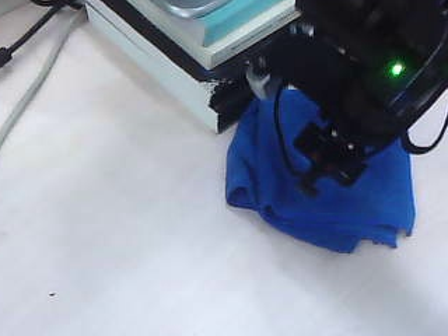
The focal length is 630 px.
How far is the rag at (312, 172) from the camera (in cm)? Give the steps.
Physical size ≈ 18.6 cm
Edges: (235, 133), (413, 224)
Apparent size = √((413 - 235)² + (224 - 133)²) = 200 px
Distance = focal length · physical size / apparent size = 630 · 18.6 / 200 = 58.6 cm
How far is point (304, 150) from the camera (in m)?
0.519
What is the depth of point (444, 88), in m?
0.414
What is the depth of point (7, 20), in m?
0.714
